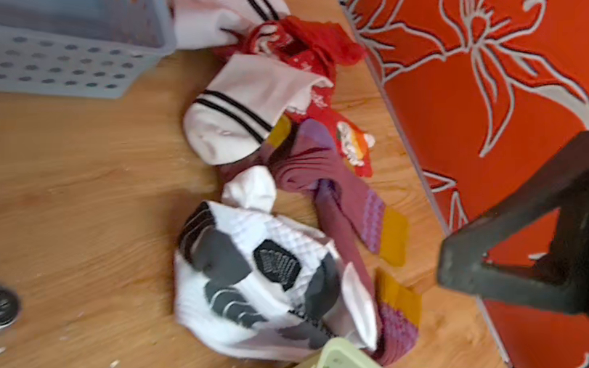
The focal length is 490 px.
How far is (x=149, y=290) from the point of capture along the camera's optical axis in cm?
40.8

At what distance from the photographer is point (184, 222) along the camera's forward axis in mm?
451

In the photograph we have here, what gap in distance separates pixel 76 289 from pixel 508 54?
1.961ft

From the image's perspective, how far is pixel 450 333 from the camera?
1.967ft

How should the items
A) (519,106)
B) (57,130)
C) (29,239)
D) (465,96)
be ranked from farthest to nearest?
(465,96) → (519,106) → (57,130) → (29,239)

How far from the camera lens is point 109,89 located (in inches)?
17.41

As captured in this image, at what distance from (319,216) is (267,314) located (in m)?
0.142

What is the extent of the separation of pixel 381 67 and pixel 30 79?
560mm

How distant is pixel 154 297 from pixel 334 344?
144mm

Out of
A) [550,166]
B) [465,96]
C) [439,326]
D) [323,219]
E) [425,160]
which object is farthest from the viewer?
[425,160]

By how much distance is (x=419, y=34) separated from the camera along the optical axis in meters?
0.769

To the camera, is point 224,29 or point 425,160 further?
point 425,160

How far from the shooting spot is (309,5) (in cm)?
71.6

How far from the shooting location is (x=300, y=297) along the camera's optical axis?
0.457 meters

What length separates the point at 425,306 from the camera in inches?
23.15

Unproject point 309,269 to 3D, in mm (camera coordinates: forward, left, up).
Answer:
(463, -17, -75)

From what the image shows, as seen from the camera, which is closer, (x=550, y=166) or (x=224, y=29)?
(x=550, y=166)

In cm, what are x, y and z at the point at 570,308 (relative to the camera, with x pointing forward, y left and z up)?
(17.0, -10.6, -4.5)

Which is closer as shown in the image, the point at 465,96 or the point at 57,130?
the point at 57,130

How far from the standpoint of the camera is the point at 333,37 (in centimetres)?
68.6

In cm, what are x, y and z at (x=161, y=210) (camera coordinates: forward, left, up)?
(44.4, 10.6, -2.1)

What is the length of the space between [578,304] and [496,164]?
1.881ft

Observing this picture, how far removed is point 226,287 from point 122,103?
0.592ft
